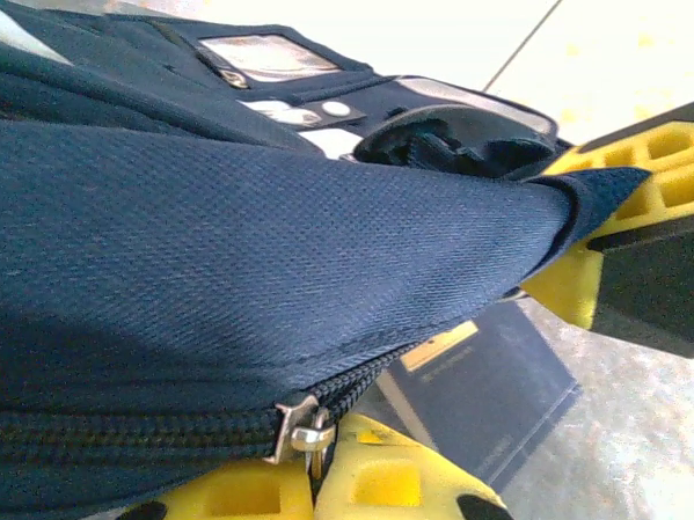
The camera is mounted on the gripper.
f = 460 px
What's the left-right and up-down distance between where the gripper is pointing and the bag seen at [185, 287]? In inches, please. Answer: left: 0.7, up: 1.7
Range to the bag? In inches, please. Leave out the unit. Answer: 2.4
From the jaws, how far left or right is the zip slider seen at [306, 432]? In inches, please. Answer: left: 0.1
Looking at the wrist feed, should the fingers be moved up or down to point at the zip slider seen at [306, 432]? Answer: up
